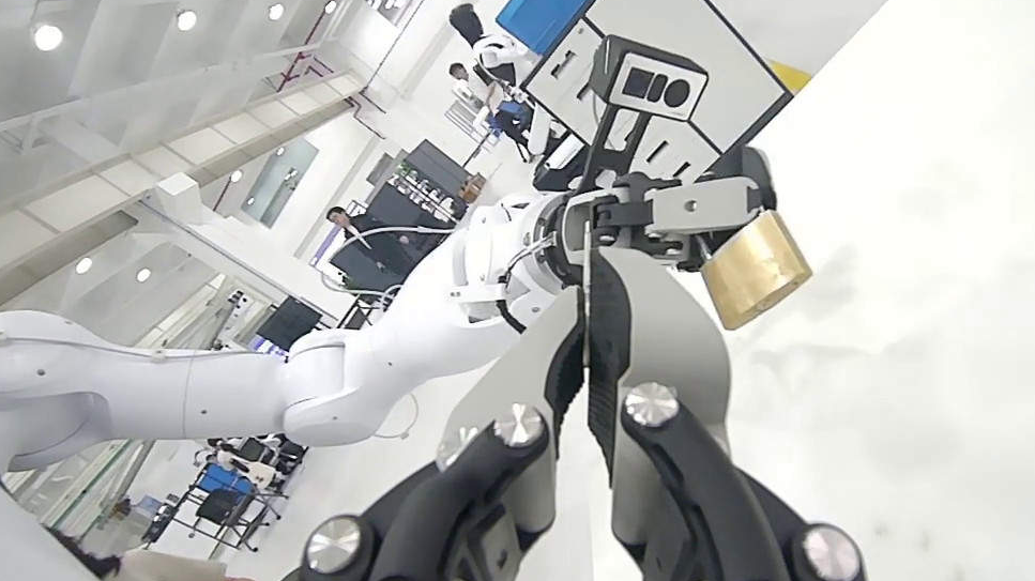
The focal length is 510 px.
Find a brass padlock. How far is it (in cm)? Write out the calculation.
Location: (761, 263)
Opposite edges: (711, 296), (795, 242)
Apparent size = √((795 − 711)² + (296 − 242)²) = 100 px
True size ≈ 4.2 cm
Distance = focal length × true size / apparent size = 510 × 4.2 / 100 = 21.4 cm
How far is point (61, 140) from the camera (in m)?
3.541
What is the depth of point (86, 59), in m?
3.358
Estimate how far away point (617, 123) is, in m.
0.342
